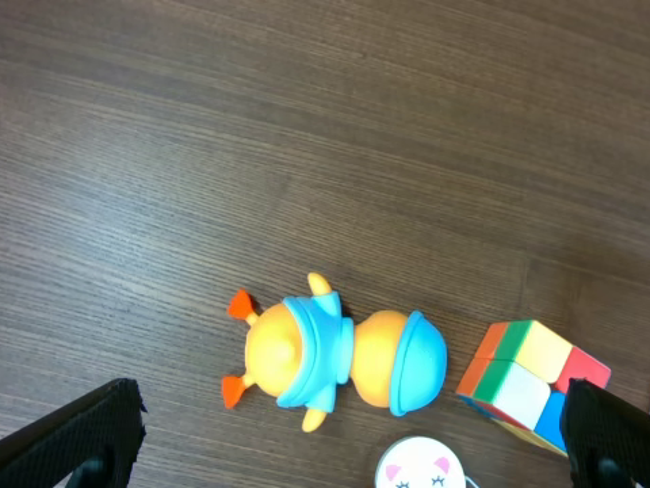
How far off is the point at (366, 86) from whoever took this picture?

0.302 metres

Work out how far the point at (8, 103) is from the camera's viewpoint.

0.282 metres

Answer this for the image: the point at (239, 422) closer to the camera than the point at (165, 49)? Reply YES or NO.

YES

What depth would a depth sensor at the camera report for the point at (237, 23)?

0.307 metres

